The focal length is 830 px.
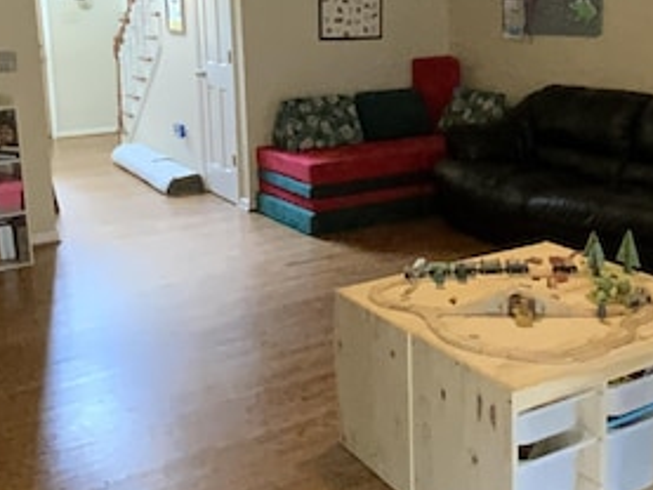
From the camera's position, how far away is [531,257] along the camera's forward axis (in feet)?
9.33

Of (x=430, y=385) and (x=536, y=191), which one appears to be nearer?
(x=430, y=385)

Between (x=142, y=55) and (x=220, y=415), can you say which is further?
(x=142, y=55)

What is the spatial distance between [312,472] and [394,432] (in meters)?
0.35

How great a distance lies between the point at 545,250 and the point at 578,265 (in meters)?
0.26

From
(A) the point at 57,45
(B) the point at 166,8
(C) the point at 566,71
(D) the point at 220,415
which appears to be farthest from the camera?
(A) the point at 57,45

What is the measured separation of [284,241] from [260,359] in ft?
5.38

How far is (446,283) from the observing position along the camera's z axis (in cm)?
262

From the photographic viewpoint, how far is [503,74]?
5707 mm

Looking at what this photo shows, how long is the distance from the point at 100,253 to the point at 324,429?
8.26ft

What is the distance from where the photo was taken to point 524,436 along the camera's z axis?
2070 mm

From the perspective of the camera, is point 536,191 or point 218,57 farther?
point 218,57

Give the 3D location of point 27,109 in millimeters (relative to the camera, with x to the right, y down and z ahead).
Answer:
(-1756, -810, 4930)

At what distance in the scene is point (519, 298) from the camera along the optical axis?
7.74 ft

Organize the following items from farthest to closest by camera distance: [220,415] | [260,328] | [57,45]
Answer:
[57,45], [260,328], [220,415]

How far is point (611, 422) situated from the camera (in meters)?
2.26

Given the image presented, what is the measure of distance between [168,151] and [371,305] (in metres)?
4.84

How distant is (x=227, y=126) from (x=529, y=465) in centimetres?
418

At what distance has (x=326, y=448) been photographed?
2832 millimetres

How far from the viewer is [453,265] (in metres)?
2.74

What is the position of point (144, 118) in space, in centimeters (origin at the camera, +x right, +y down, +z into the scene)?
(-161, -114, 743)

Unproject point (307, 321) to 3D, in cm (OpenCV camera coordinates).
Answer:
(-8, 34, 389)

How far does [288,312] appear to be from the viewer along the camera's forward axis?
401cm
